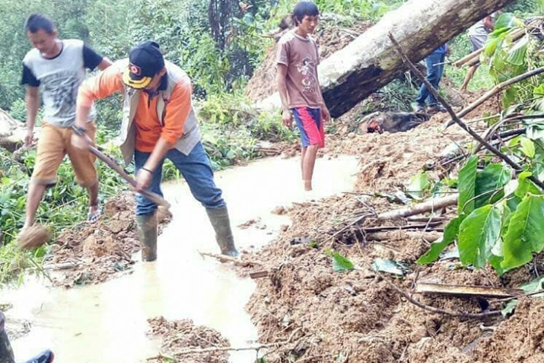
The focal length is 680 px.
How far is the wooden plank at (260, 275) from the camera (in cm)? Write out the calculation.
Opposite edges: (249, 276), (268, 272)
Actual size ≈ 12.2 cm
Size in the image = √((268 - 249)² + (276 - 272)²) = 19 px
Distance = focal length · actual size / size in the image = 680 · 12.2 / 19 = 436.6 cm
